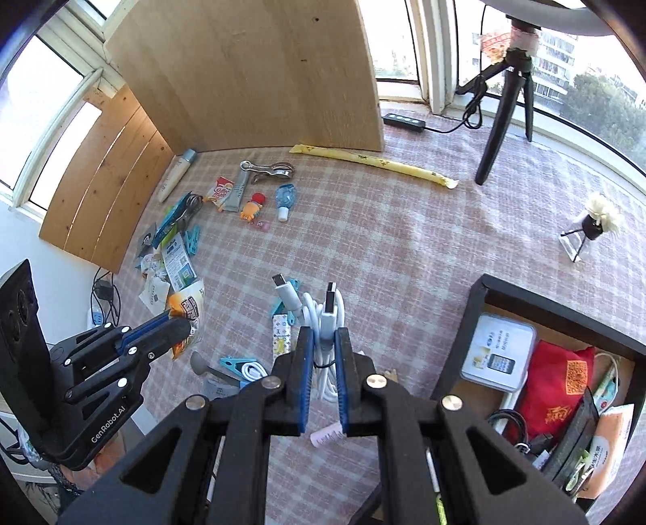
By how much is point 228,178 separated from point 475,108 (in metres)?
0.406

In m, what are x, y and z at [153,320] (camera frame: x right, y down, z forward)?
(-0.122, 0.037, 0.146)

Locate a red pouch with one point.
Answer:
[561, 388]

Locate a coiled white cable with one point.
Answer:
[323,319]

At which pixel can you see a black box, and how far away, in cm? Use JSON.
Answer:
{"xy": [481, 307], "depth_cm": 18.4}

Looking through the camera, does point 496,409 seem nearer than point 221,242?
Yes

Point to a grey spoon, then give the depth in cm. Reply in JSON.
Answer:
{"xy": [202, 364], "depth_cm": 30.8}

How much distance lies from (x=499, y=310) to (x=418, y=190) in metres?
0.172

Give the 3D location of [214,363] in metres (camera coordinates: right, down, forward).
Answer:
(-0.151, 0.130, 0.303)

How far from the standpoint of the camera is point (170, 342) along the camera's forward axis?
0.137m

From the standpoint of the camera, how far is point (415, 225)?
26.7cm

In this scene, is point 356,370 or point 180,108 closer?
point 356,370

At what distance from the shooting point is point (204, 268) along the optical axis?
35.8 centimetres

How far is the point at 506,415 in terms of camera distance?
5.98 inches

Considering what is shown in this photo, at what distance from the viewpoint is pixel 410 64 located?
27.7 cm

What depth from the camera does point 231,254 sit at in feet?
1.136

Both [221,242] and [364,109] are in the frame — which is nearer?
[364,109]

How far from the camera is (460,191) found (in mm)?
263

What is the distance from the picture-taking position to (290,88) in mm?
268

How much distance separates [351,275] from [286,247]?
95mm

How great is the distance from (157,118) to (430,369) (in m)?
0.689

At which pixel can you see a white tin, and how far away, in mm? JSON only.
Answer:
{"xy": [499, 351], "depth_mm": 175}
